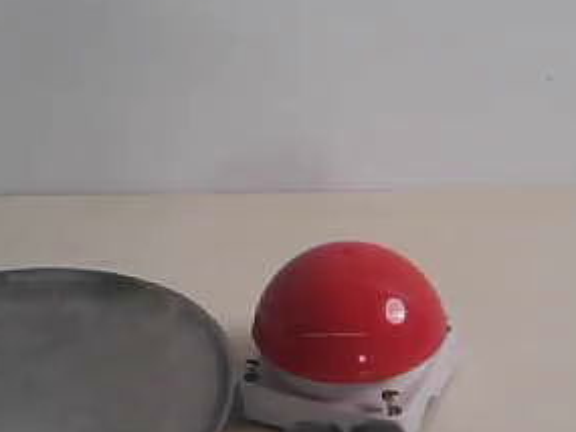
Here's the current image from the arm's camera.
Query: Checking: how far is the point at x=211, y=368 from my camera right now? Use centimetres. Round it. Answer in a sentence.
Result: From the viewpoint of this photo, the point at x=211, y=368 is 51 cm away.
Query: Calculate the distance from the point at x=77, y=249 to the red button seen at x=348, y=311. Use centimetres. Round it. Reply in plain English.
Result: Straight-line distance, the point at x=77, y=249 to the red button seen at x=348, y=311: 28 cm.
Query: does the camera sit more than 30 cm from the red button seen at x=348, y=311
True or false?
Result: true
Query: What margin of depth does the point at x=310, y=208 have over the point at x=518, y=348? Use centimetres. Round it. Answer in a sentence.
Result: Taking the point at x=518, y=348 as the reference, the point at x=310, y=208 is farther away by 19 cm.
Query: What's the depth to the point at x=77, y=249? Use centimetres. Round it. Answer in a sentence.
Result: The distance from the camera to the point at x=77, y=249 is 67 cm.
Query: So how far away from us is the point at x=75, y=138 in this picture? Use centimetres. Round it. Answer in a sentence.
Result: In camera coordinates, the point at x=75, y=138 has a depth of 74 cm.
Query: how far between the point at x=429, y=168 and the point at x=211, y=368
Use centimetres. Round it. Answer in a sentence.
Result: The actual distance between the point at x=429, y=168 and the point at x=211, y=368 is close to 28 cm.
